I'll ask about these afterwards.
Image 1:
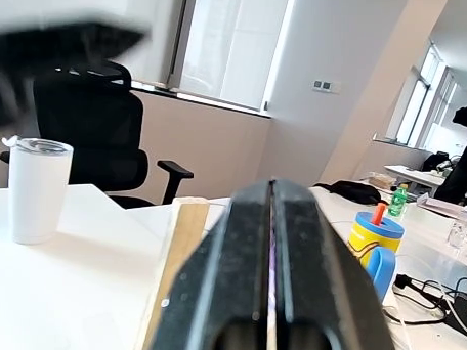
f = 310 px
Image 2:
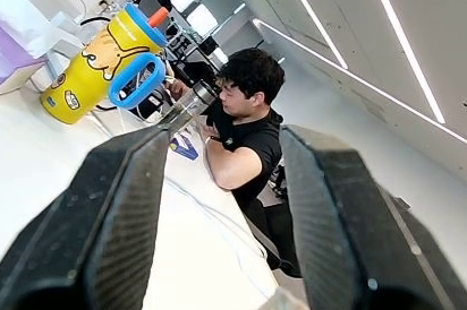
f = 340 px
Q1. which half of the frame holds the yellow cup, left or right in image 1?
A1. right

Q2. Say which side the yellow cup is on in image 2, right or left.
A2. left

